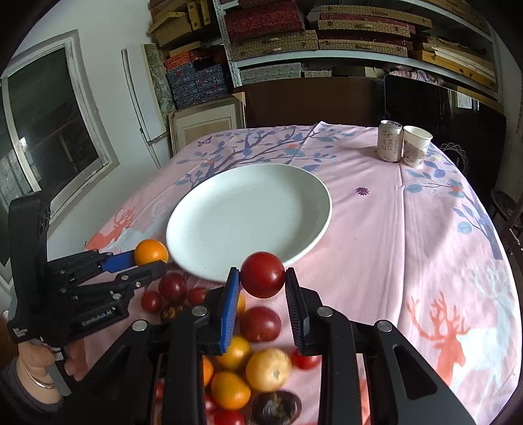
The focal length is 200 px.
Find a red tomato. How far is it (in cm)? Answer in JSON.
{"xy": [262, 273], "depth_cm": 11.7}
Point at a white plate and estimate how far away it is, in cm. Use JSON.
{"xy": [277, 208], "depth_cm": 32.9}
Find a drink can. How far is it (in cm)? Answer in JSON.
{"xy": [389, 146], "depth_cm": 37.1}
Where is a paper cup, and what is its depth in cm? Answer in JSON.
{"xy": [416, 139], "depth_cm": 31.4}
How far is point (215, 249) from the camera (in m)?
0.290
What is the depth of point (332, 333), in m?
0.065
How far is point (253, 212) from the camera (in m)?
0.335
